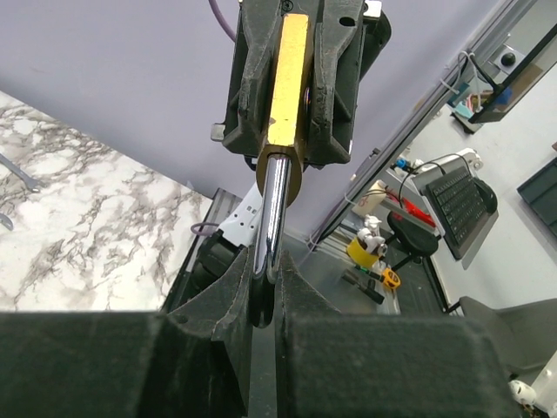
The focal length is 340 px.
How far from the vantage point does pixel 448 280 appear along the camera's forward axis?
275.2cm

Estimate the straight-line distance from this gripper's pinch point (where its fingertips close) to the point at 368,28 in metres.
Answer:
0.147

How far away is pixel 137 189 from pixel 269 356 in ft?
1.523

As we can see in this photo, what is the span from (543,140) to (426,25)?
2462mm

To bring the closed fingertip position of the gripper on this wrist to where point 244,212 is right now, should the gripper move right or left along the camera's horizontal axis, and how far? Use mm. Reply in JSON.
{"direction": "left", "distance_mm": 56}

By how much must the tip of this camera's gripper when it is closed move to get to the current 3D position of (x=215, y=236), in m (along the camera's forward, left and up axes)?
(0.438, 0.106, -0.021)

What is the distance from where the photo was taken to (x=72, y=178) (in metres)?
0.700

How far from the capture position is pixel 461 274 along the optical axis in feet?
8.698

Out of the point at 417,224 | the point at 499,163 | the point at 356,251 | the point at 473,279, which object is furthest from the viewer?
the point at 499,163

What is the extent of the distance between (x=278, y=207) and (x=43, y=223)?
25.03 inches

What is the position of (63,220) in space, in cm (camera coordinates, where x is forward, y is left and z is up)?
(62.6, 40.2, -1.4)

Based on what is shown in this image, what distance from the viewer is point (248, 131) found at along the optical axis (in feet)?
0.381

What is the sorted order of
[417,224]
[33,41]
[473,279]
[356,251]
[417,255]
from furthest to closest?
[473,279], [417,255], [417,224], [356,251], [33,41]

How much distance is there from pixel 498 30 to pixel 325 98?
0.686 meters

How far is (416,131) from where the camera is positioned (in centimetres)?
72.9

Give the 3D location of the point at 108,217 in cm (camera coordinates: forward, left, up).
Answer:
(68.0, 34.6, -0.8)

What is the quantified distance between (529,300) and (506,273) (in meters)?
0.254

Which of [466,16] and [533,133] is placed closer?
[466,16]

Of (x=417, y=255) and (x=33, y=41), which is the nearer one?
(x=33, y=41)

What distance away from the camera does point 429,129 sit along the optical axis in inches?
152.23

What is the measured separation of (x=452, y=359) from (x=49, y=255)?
0.674 metres

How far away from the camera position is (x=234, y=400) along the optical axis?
82mm

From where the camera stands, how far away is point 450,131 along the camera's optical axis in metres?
3.575

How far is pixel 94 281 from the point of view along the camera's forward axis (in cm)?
57.6

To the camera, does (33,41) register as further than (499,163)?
No

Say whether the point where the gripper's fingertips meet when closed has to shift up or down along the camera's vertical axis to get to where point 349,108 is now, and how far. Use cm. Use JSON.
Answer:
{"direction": "up", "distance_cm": 7.0}

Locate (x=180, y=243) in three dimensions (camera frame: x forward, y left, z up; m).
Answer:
(0.732, 0.215, -0.065)
